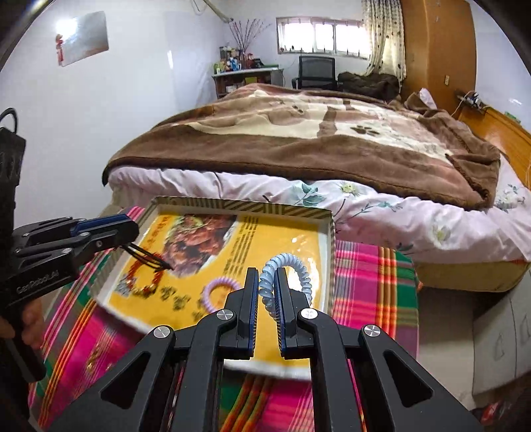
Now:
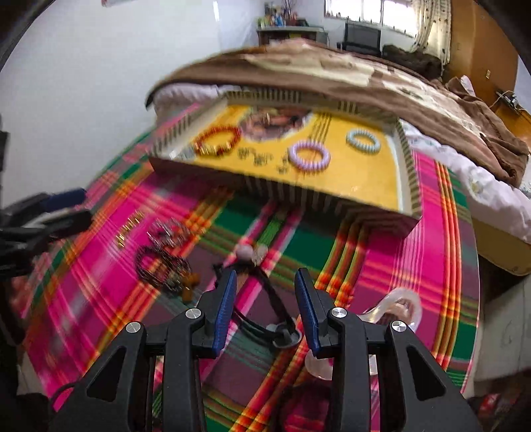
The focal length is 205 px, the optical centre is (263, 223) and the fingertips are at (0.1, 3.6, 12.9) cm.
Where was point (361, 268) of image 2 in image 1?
[264, 410]
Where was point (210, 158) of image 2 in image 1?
[139, 297]
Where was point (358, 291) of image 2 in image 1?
[260, 428]
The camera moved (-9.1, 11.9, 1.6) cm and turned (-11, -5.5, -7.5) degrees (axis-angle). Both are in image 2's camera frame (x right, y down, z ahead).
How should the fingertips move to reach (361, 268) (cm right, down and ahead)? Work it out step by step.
Same point in image 1: (264, 410)
Lens distortion: too large to triangulate
Estimated depth ≈ 15.8 cm
Right of the camera ≈ 8.4 cm
Down from the camera ≈ 3.9 cm
Offset = (right, down, depth) − fingertips = (8.4, 3.9, 15.8) − (0.1, 3.6, 12.9) = (8.3, 0.3, 2.9) cm
Between the fingers? no
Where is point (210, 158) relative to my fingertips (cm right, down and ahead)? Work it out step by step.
Same point in image 1: (139, 297)
Lens distortion: too large to triangulate
Estimated depth ≈ 25.3 cm
Right of the camera ≈ -7.0 cm
Down from the camera ≈ -8.5 cm
Offset = (right, down, depth) − fingertips = (-7.0, -8.5, 25.3) − (0.1, 3.6, 12.9) = (-7.1, -12.1, 12.4) cm
Between the fingers? no
